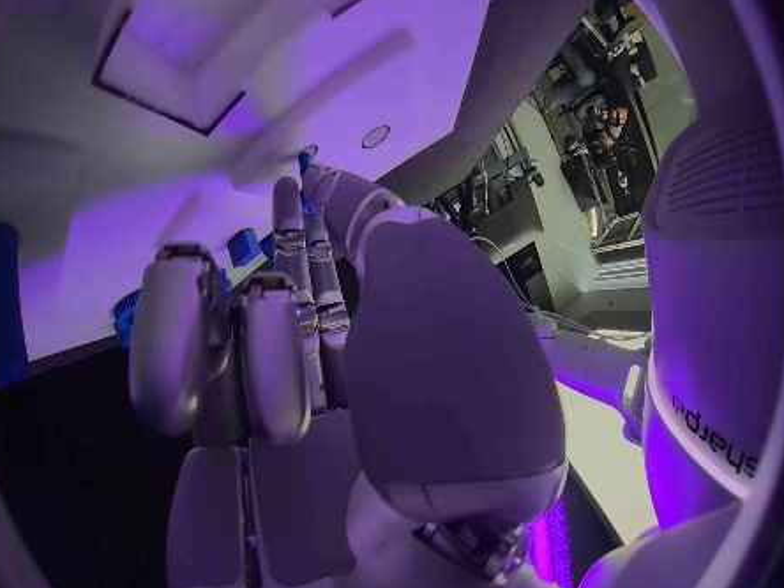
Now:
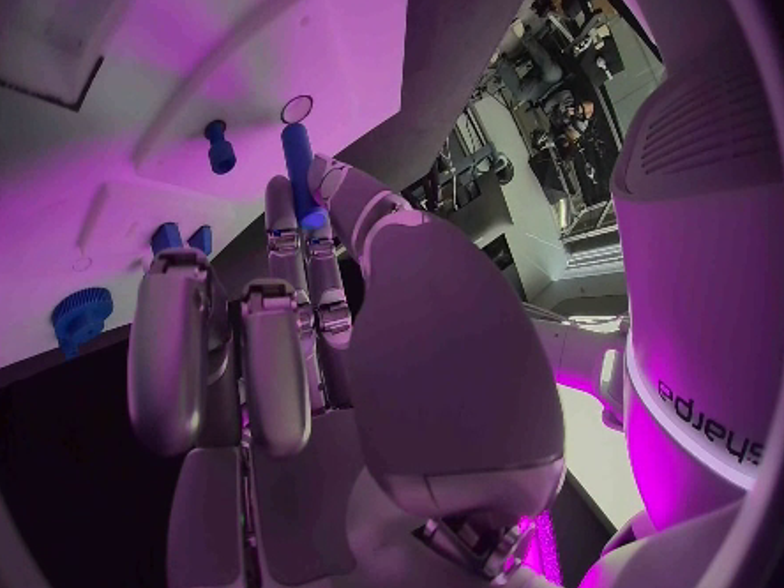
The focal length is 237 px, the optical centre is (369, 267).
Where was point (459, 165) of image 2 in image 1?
[492, 169]
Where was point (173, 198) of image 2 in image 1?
[255, 207]
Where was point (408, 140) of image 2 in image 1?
[454, 153]
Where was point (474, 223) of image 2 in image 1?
[505, 229]
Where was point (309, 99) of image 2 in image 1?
[387, 128]
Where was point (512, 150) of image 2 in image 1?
[544, 156]
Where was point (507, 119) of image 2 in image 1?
[539, 122]
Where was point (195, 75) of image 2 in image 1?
[301, 105]
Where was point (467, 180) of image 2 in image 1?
[498, 186]
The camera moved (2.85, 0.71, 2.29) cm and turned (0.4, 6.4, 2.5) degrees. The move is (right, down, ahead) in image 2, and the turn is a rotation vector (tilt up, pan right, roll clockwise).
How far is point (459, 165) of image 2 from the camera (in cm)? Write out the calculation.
Match in image 1: (492, 169)
Lens distortion: too large to triangulate
Estimated depth: about 140.2 cm
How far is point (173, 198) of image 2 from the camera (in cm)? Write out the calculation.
Match in image 1: (255, 207)
Lens distortion: too large to triangulate
Estimated depth: about 11.8 cm
